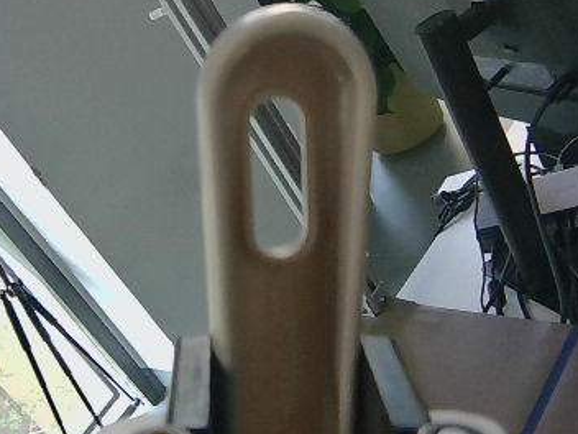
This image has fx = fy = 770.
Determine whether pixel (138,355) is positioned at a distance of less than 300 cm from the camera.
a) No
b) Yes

b) Yes

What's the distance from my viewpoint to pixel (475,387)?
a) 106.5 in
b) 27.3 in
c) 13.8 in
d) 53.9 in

b) 27.3 in

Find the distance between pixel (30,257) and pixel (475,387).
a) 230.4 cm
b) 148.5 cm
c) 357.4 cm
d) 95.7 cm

b) 148.5 cm

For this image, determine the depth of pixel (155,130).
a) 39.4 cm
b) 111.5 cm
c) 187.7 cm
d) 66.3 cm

c) 187.7 cm

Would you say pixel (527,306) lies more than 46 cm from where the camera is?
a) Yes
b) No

a) Yes

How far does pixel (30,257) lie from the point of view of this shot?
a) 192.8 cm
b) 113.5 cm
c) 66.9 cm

a) 192.8 cm

